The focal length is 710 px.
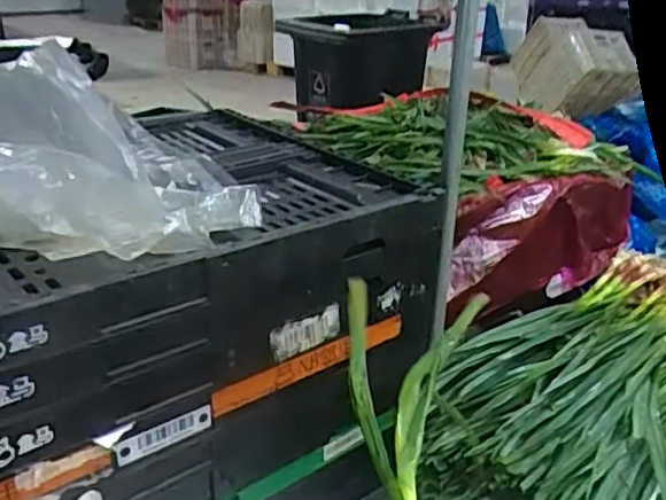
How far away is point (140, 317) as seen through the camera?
0.490 m

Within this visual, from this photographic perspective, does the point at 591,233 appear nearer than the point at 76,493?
No

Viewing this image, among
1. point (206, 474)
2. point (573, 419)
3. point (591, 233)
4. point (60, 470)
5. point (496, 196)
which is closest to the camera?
point (60, 470)

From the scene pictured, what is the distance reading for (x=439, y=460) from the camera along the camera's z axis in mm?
694

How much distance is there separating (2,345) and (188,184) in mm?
235

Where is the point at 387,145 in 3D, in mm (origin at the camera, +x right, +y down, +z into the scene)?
(75, -145, 974)

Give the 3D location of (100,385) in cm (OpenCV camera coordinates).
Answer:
(-16.1, 9.4, 49.0)

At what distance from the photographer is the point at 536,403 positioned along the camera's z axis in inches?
27.50

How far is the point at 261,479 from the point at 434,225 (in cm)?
27.6

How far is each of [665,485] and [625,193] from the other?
1.648 feet

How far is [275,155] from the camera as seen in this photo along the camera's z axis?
28.68 inches

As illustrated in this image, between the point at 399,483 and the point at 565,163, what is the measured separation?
763mm

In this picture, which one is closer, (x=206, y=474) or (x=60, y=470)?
(x=60, y=470)

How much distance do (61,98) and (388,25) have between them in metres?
1.607

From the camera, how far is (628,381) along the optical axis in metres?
0.722

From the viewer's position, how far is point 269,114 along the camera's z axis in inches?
44.69

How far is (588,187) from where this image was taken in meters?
0.986

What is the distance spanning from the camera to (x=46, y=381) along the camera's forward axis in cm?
46.4

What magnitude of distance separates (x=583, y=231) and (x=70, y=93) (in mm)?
763

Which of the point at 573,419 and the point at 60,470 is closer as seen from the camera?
the point at 60,470

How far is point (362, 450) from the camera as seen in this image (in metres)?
0.726

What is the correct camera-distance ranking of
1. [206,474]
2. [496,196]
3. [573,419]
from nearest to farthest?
[206,474] → [573,419] → [496,196]

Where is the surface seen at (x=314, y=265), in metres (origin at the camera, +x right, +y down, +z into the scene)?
(-0.015, 0.012, 0.567)
